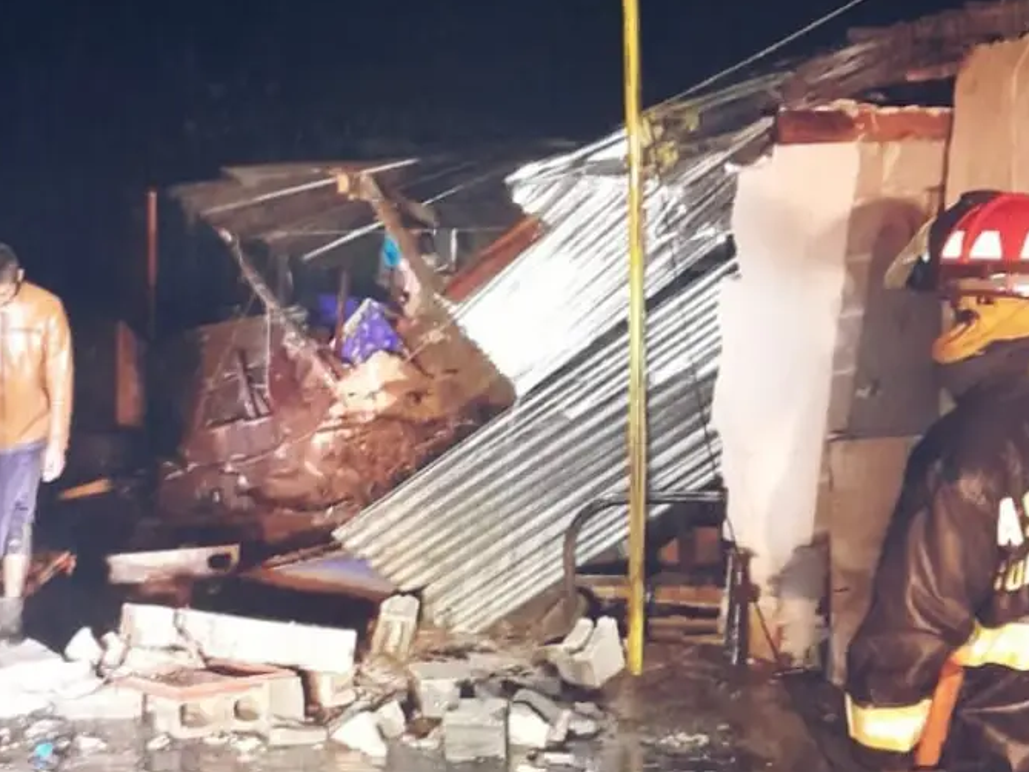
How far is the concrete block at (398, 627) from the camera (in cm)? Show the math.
Edges: (401, 592), (389, 660)
Real size ≈ 40.1 cm
Apparent size = sqrt((401 - 389)^2 + (660 - 592)^2) = 69 px
Focal length ≈ 1550 px
Distance = focal length * real size / apparent size = 1550 * 40.1 / 69 = 900.8 cm
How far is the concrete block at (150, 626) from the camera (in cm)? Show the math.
Edges: (118, 628), (178, 628)
Real size ≈ 34.6 cm
Apparent size = 178 - 118 = 60 px
Distance = focal length * real size / apparent size = 1550 * 34.6 / 60 = 893.8 cm
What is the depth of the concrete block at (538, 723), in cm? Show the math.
Edges: (505, 720), (570, 719)
Real size ≈ 30.9 cm
Apparent size = sqrt((570 - 505)^2 + (720 - 719)^2) = 65 px
Distance = focal length * real size / apparent size = 1550 * 30.9 / 65 = 736.8 cm
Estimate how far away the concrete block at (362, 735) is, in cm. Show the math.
Edges: (329, 736), (383, 736)
Real size ≈ 26.5 cm
Apparent size = 383 - 329 = 54 px
Distance = focal length * real size / apparent size = 1550 * 26.5 / 54 = 760.6 cm
